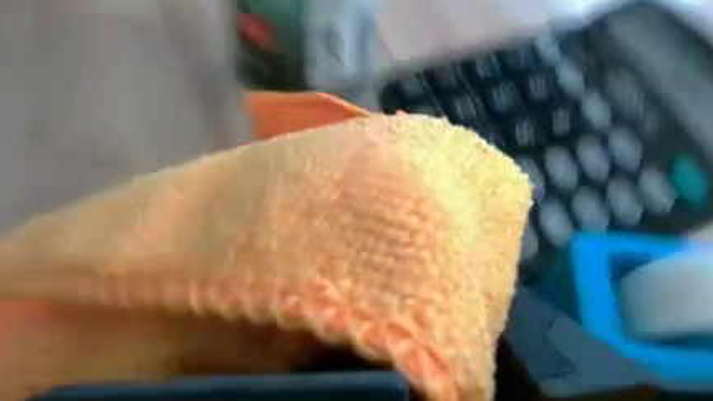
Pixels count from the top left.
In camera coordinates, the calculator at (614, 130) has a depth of 21.3 cm.
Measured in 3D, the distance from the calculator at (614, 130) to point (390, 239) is 18.4 cm.
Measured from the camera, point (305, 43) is 22.5 cm away.
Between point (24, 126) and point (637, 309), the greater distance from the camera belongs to point (24, 126).
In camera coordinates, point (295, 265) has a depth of 6.4 cm.
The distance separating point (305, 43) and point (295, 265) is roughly 17.8 cm.
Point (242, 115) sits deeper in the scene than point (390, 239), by 18.4 cm.
